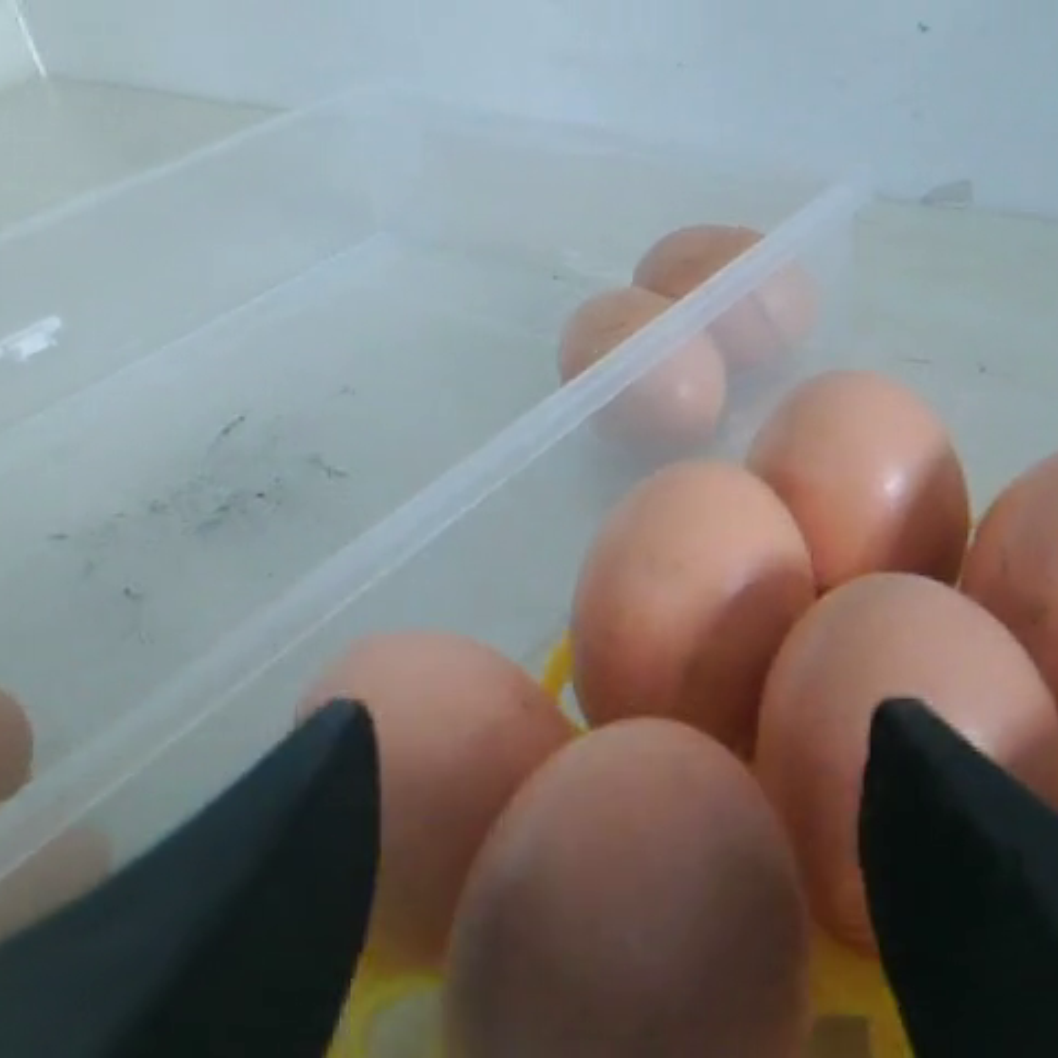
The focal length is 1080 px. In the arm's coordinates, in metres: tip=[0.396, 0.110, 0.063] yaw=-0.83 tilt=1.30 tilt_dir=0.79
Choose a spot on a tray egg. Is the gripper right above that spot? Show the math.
Tray egg: at (627, 884)
Where the gripper would land: (624, 774)
Error right in the picture ≈ -0.001 m
Error up in the picture ≈ -0.013 m
Picture right, in the arm's axes = (cos(yaw), sin(yaw)) = (cos(-0.83), sin(-0.83)) = (0.675, -0.738)
Picture up, in the arm's axes = (-sin(yaw), cos(yaw)) = (0.738, 0.675)
Move = error right · picture right + error up · picture up = -0.001 · (0.675, -0.738) + (-0.013) · (0.738, 0.675) = (-0.010, -0.008) m
Goal = tip + move = (0.396, 0.110) + (-0.010, -0.008) = (0.386, 0.102) m
Length of the move = √((-0.010)² + (-0.008)²) = 0.013 m
Lined up (within 0.02 m)? 0.013 < 0.02, so yes
